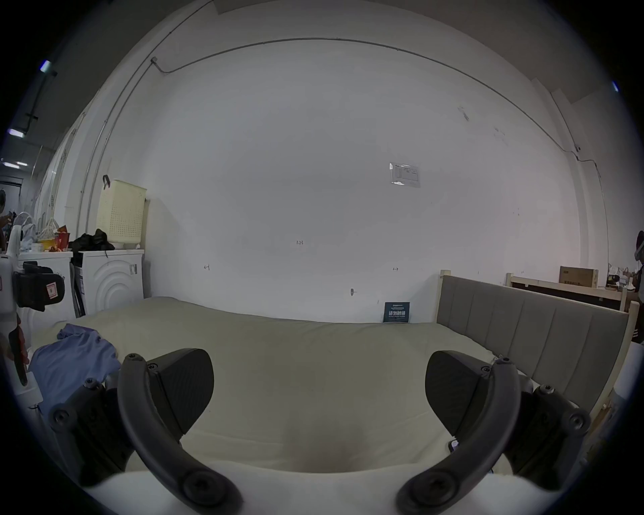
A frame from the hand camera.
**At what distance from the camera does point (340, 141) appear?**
Seen from the camera, point (340, 141) lies at a depth of 112.9cm.

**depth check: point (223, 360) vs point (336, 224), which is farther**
Checking point (223, 360) against point (336, 224), the farther from the camera turns out to be point (336, 224).

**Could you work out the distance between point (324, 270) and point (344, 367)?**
In the real scene, point (324, 270) and point (344, 367) are separated by 62.9cm, point to point.

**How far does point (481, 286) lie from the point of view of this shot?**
The image puts point (481, 286) at a depth of 70.1cm.

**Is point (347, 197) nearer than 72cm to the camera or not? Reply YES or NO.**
NO

